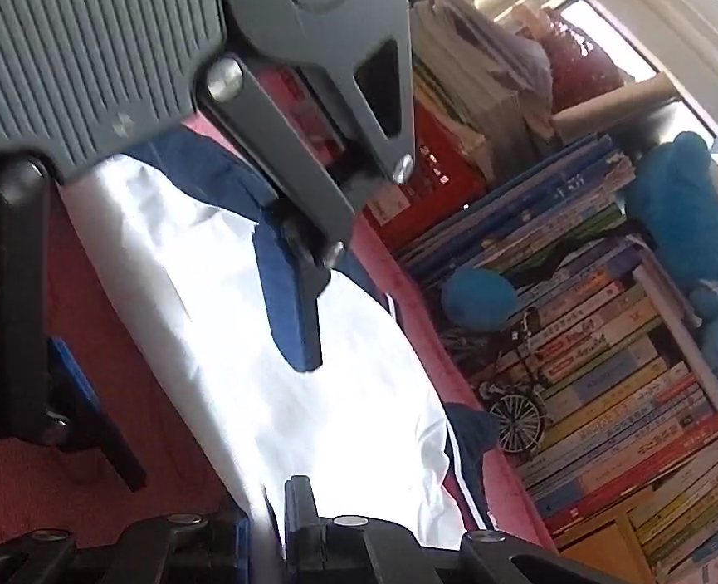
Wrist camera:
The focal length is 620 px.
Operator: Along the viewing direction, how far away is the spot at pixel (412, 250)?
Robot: about 694 mm
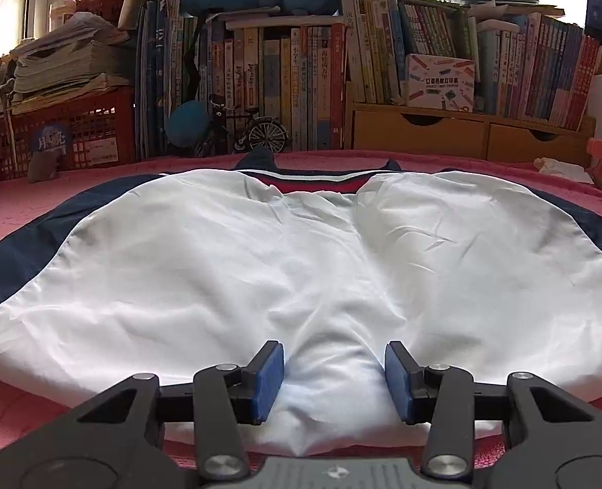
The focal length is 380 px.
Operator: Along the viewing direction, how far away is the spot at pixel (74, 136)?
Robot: about 576 mm
